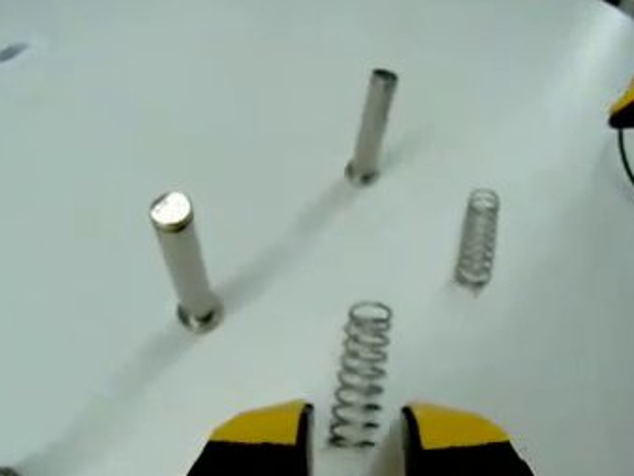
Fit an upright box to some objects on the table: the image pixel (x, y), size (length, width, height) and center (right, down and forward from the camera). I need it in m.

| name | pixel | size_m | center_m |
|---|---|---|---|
| metal pin | [172, 219] | [0.012, 0.012, 0.057] | [-0.040, 0.012, 0.119] |

